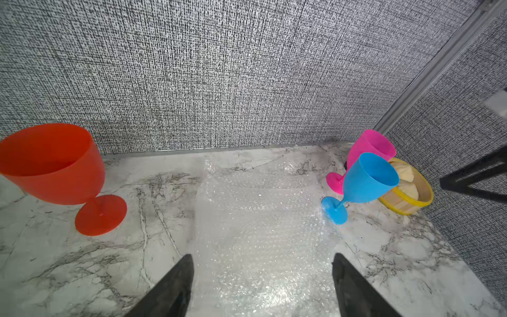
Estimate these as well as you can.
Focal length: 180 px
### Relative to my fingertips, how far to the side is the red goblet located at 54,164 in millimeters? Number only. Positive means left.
275

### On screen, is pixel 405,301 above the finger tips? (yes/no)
No.

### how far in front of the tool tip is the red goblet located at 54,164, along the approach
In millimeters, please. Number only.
148

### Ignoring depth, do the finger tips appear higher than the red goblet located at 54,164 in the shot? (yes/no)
No.

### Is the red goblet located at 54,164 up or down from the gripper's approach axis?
down

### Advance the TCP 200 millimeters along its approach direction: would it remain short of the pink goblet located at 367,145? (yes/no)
Yes.

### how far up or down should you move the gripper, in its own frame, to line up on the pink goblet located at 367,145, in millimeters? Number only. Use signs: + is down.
61

